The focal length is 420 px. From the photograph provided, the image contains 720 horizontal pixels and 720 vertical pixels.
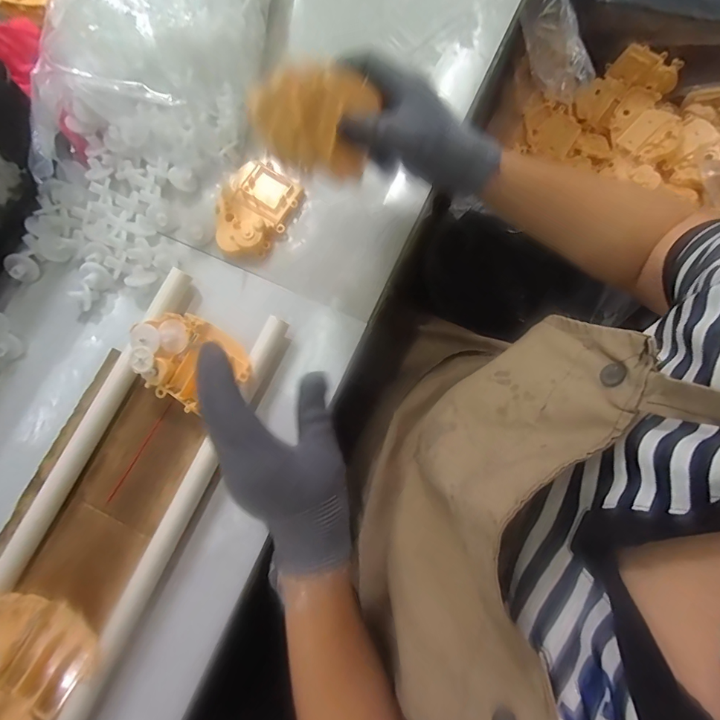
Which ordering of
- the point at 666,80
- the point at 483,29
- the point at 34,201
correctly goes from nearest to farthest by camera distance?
1. the point at 34,201
2. the point at 483,29
3. the point at 666,80

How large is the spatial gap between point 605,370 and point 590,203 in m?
0.187

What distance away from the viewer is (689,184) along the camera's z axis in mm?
629

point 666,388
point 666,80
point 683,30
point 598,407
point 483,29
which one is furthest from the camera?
point 666,80

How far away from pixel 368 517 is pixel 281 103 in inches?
13.36

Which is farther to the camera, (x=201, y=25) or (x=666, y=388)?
(x=201, y=25)

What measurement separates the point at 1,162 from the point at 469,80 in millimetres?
457

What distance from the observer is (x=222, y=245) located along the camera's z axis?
15.83 inches

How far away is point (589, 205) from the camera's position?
34.8 cm

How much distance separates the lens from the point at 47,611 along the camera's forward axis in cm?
31.6

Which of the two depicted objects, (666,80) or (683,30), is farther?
(666,80)

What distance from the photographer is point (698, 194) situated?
0.624 metres

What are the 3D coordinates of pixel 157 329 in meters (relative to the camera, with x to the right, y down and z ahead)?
(-0.170, -0.025, 0.350)

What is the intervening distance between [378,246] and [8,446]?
0.400 meters

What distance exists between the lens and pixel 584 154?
0.693 metres

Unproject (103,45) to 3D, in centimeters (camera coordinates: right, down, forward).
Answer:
(-23.6, -29.0, 38.4)

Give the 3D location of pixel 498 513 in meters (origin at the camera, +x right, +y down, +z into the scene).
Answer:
(0.067, 0.074, 0.201)

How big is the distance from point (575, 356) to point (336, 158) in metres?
0.222

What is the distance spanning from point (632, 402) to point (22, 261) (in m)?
0.512

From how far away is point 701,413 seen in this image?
18.8 centimetres

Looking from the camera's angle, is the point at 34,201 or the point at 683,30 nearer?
the point at 34,201

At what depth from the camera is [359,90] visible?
0.301m

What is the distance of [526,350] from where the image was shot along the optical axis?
0.283 meters
